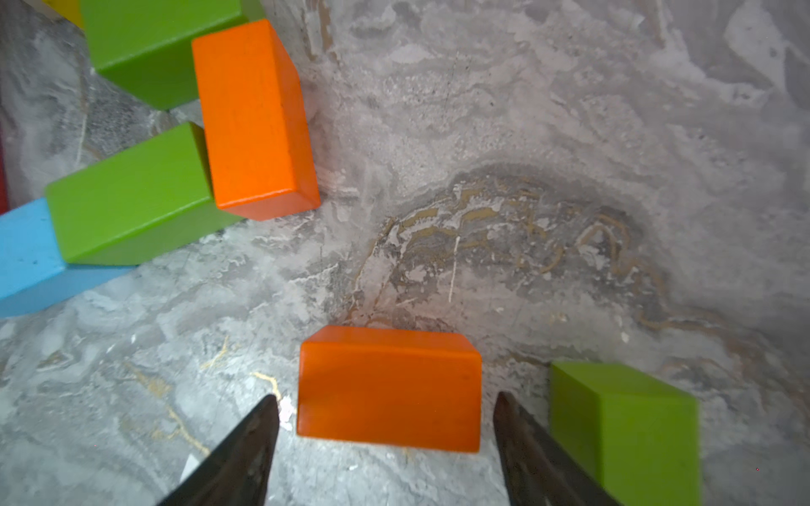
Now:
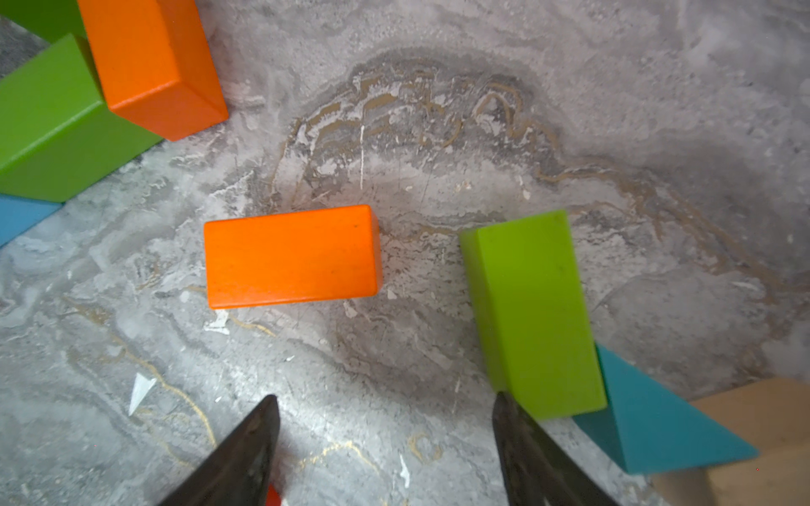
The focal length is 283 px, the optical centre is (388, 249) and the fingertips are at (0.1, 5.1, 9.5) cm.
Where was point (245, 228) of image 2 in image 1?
[346, 355]
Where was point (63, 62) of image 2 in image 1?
[175, 149]
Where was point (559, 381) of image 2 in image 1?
out of view
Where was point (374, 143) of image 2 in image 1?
[468, 256]
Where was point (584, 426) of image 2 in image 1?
out of view
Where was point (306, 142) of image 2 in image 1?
[396, 243]
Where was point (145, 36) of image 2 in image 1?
[264, 138]
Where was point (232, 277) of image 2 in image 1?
[325, 408]
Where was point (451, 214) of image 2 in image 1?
[542, 345]
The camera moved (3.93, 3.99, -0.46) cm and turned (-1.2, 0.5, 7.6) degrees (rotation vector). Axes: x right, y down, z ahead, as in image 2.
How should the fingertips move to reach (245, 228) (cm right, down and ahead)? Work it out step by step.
In image 1: (346, 355)
Lens distortion: small
Corrected for the turn = (346, 355) rotated by (1.2, -0.5, -7.6) degrees = (358, 353)
Shift in y = 353 − 228 = 125 px
Pixels from centre = 353 − 249 = 104 px
Depth = (focal length × move down − pixels from centre × move ahead) ÷ shift = (283 × 3.99 − 104 × (-0.46)) ÷ 125 = (1129.17 − (-47.84)) ÷ 125 = 1177.01 ÷ 125 = 9.4 cm
Right of the camera = (x − centre x) × depth ÷ focal length = (245 − 388) × 9.4 ÷ 283 = -4.7 cm
Down from the camera = (y − centre y) × depth ÷ focal length = (228 − 249) × 9.4 ÷ 283 = -0.7 cm
From the fingertips = (right, down, depth) − fingertips = (-4.7, -0.7, 9.4) − (0.1, 5.1, 9.5) = (-4.8, -5.8, -0.1) cm
Between the fingers? no
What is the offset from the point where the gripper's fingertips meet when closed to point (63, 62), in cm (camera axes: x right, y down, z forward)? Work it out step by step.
In image 1: (175, 149)
Lens distortion: small
Corrected for the turn = (175, 149) rotated by (1.2, -0.5, -7.6) degrees = (158, 171)
Shift in y = 171 − 62 = 109 px
Pixels from centre = 171 − 249 = -78 px
Depth = (focal length × move down − pixels from centre × move ahead) ÷ shift = (283 × 3.99 − (-78) × (-0.46)) ÷ 109 = (1129.17 − 35.88) ÷ 109 = 1093.29 ÷ 109 = 10.0 cm
Right of the camera ≈ -11.5 cm
Down from the camera ≈ -6.2 cm
From the fingertips = (right, down, depth) − fingertips = (-11.5, -6.2, 10.0) − (0.1, 5.1, 9.5) = (-11.6, -11.3, 0.5) cm
Between the fingers? no
